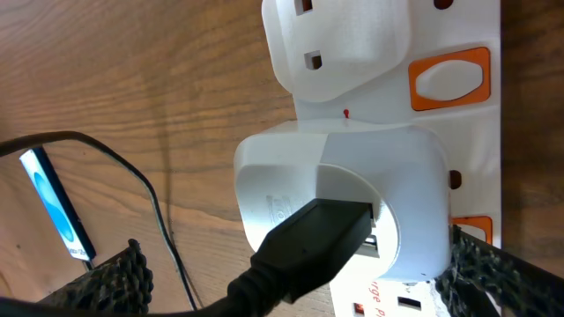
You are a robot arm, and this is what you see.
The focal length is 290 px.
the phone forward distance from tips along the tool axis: 23.5 cm
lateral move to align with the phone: Left: 29.7 cm
